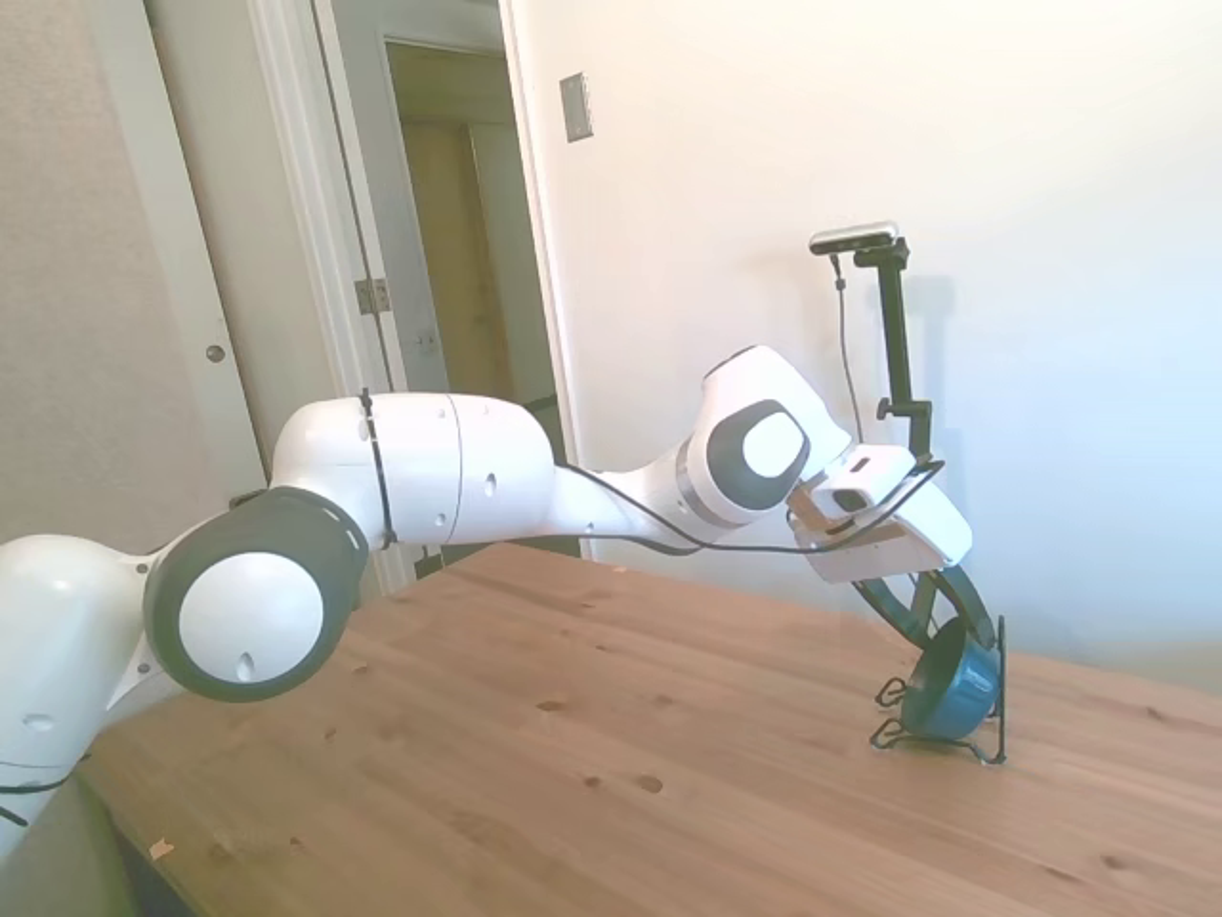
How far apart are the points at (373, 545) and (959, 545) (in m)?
0.46
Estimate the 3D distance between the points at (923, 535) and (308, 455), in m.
0.48
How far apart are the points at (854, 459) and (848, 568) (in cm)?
12.9
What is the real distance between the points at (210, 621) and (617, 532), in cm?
37.0
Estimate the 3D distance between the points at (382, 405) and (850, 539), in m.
0.45
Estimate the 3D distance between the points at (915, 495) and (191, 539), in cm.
52.9
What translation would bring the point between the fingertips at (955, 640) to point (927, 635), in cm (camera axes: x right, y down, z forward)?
-1.1, 0.4, 3.8
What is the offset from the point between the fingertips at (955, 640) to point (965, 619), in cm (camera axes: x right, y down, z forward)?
-1.4, -3.0, -4.8
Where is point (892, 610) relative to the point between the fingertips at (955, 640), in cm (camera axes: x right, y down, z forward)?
-4.7, -2.2, 3.4
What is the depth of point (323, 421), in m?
0.47
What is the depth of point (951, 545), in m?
0.61
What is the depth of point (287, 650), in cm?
39.4
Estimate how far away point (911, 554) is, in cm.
65.0
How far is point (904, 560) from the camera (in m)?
0.66
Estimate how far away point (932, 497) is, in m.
0.62
